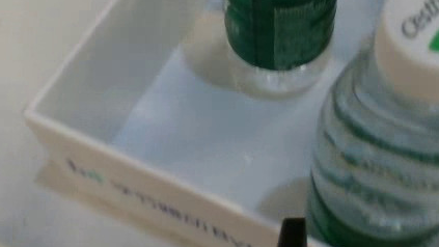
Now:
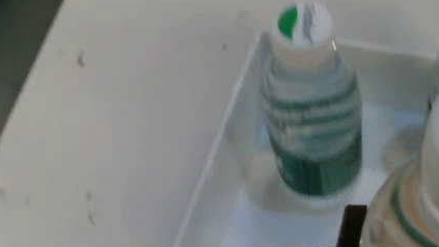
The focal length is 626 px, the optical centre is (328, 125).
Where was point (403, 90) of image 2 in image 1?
out of view
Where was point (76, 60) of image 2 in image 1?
out of view
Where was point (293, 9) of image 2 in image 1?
out of view
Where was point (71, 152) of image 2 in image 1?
out of view
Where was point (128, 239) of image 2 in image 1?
[23, 79]
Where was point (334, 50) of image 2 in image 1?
out of view
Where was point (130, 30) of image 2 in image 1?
out of view
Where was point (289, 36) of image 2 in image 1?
out of view
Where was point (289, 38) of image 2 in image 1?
out of view
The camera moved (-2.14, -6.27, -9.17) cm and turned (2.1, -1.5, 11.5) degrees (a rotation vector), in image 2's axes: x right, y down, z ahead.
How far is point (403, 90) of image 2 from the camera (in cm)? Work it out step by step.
In image 1: out of view, so can't triangulate
Depth ≈ 48.1 cm
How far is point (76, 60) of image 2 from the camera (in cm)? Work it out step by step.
In image 1: out of view, so can't triangulate
Depth ≈ 55.8 cm
